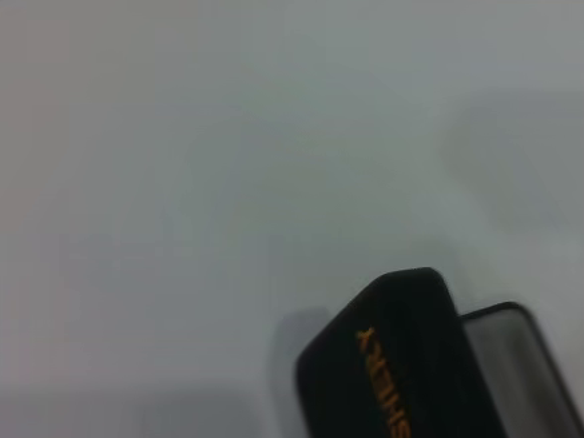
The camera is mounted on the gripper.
the lined tray at (553, 406) depth (from camera): 25.4 cm
point (370, 111) depth (from camera): 30.7 cm
point (106, 349) depth (from camera): 27.0 cm
point (259, 111) depth (from camera): 30.9 cm
point (287, 422) depth (from camera): 25.6 cm
point (507, 166) depth (from camera): 29.5 cm
distance camera to point (111, 295): 27.8 cm
est. distance point (507, 166) to the lined tray at (553, 406): 8.9 cm
